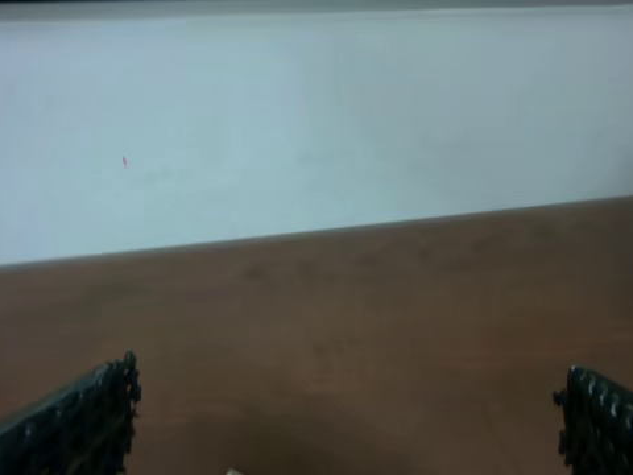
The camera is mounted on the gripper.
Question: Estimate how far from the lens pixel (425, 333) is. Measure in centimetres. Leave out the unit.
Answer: 58.3

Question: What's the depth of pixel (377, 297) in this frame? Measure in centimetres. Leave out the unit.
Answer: 65.2

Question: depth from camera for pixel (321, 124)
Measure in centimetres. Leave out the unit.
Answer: 70.0

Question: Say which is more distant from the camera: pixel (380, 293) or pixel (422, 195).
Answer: pixel (422, 195)

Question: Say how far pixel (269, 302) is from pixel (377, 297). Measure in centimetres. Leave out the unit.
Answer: 16.4

